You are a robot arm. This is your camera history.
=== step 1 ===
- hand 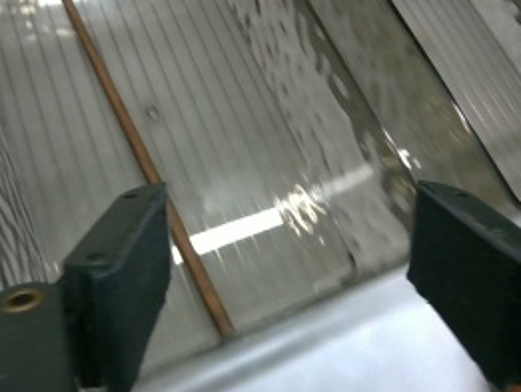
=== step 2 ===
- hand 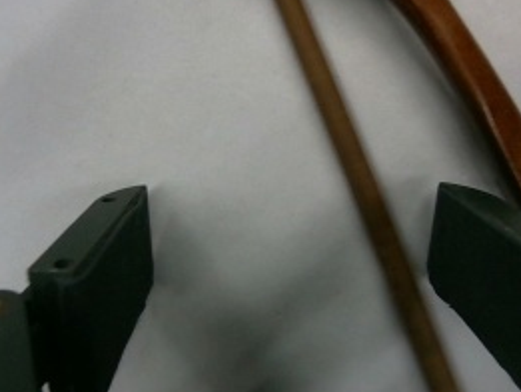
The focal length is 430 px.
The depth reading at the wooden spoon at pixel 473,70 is 9 centimeters.
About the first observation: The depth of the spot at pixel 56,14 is 25 centimeters.
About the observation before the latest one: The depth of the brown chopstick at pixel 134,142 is 23 centimeters.
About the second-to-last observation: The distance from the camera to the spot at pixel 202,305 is 21 centimeters.
